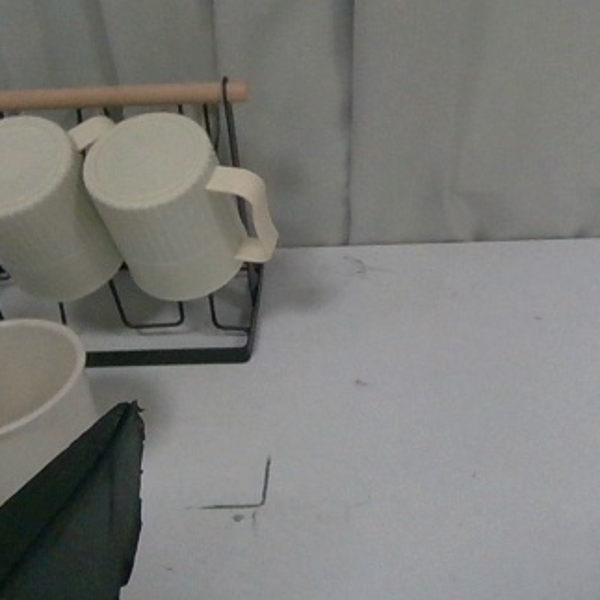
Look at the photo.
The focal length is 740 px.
Is the cup located at 156,181's width under 4 inches?
=> yes
Depth to the cup located at 156,181, please.
=> Approximately 16.4 inches.
Longest visible extent of the cup located at 156,181?
=> 4.6 inches, roughly.
